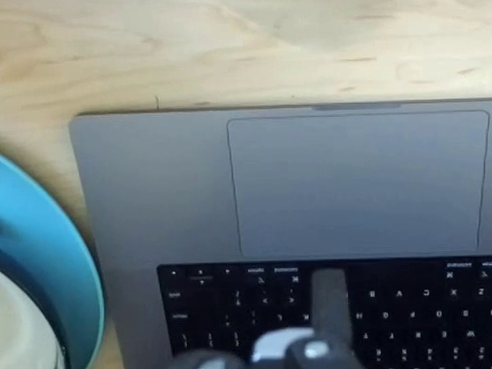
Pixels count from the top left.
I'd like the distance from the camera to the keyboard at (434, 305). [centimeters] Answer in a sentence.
Measured from the camera, the keyboard at (434, 305) is 48.7 cm away.
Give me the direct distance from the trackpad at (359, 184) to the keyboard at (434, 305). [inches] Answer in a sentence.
The straight-line distance between the trackpad at (359, 184) and the keyboard at (434, 305) is 4.3 in.
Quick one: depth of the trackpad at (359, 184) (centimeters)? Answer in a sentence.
The distance between the lens and the trackpad at (359, 184) is 44.1 cm.
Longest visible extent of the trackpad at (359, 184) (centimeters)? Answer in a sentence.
Lengthwise, the trackpad at (359, 184) comes in at around 15.8 cm.
